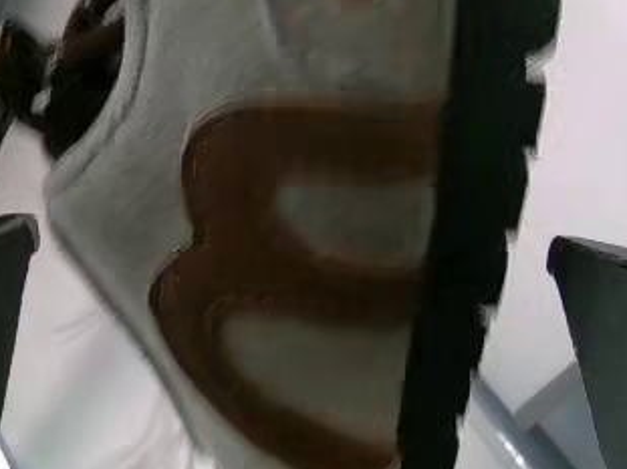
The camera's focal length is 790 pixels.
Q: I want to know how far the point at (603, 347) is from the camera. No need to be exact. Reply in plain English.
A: 10 centimetres, roughly.
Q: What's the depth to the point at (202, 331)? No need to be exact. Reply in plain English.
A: About 11 centimetres from the camera.
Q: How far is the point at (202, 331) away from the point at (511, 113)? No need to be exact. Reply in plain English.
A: Around 5 centimetres.
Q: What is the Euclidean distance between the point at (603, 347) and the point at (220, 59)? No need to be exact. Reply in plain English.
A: My estimate is 6 centimetres.
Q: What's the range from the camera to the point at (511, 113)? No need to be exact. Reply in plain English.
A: 11 centimetres, roughly.
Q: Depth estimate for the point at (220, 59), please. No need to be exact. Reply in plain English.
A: About 10 centimetres from the camera.
